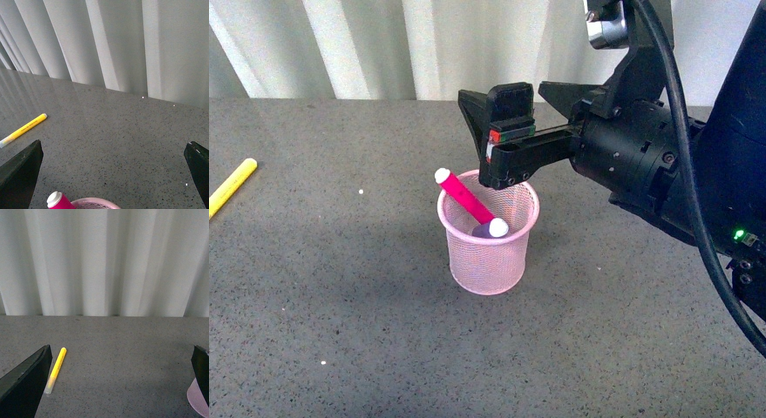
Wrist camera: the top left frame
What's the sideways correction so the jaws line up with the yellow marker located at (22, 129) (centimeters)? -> left 19.9
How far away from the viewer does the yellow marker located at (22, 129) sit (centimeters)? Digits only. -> 44.8
